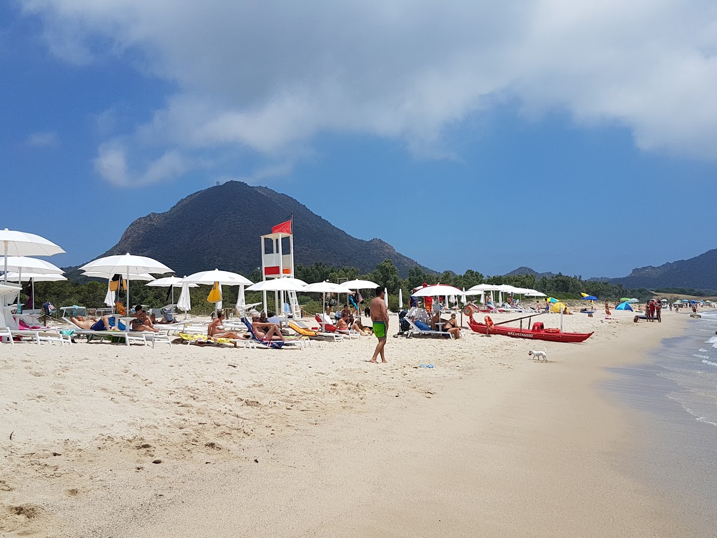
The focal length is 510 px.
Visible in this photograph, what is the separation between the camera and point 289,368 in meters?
8.15

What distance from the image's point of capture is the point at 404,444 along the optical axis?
466 centimetres

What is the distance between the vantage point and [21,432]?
4079mm

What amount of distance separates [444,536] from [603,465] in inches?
84.5

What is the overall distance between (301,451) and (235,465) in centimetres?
59

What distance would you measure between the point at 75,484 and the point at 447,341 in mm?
12604

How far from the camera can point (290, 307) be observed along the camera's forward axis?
786 inches

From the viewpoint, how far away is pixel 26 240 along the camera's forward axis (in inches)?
419

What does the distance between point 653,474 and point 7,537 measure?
14.7ft

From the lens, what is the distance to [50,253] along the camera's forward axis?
11.3 m

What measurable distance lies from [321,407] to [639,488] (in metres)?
3.39

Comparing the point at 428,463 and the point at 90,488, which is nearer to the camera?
the point at 90,488

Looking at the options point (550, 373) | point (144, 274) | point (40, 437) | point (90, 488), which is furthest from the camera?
point (144, 274)

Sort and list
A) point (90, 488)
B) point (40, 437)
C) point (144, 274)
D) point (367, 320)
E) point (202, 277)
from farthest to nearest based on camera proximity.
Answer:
point (367, 320) → point (202, 277) → point (144, 274) → point (40, 437) → point (90, 488)

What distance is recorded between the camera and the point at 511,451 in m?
4.61

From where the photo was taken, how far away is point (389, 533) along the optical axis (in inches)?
115

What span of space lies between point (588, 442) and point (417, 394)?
2498 millimetres

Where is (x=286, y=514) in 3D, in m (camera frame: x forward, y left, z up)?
(3.15, 0.44, -1.51)

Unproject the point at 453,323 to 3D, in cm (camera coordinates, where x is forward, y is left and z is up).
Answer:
(1615, -304, -176)

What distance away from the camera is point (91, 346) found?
8.46 meters

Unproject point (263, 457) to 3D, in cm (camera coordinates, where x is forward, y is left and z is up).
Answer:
(422, 77, -154)

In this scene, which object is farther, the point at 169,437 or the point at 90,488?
the point at 169,437

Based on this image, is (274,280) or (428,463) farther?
(274,280)
